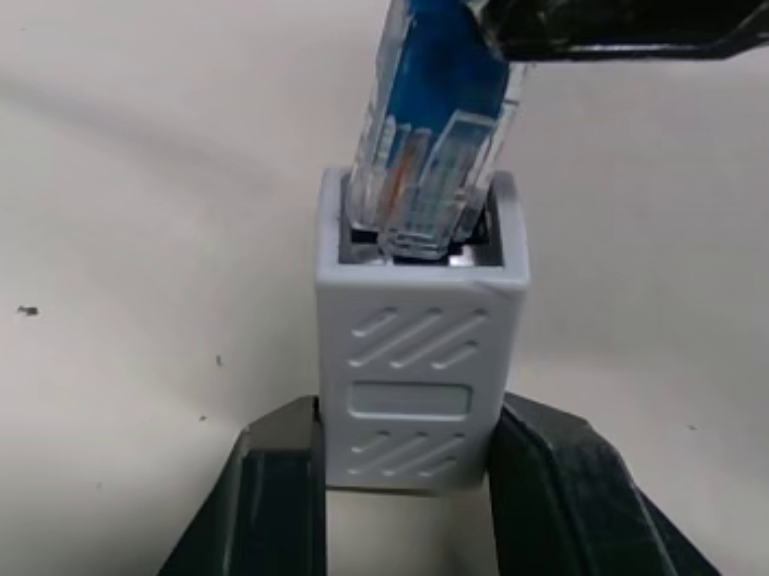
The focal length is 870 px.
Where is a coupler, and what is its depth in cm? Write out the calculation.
Location: (416, 343)
Edges: (317, 330), (515, 333)
Size in pixels = √((515 − 317)² + (333 − 330)²) = 198 px
Physical size ≈ 1.9 cm
Distance = focal length × physical size / size in pixels = 870 × 1.9 / 198 = 8.3 cm
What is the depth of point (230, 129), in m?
0.16
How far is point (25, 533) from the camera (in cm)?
10.2
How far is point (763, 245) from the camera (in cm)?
14.1
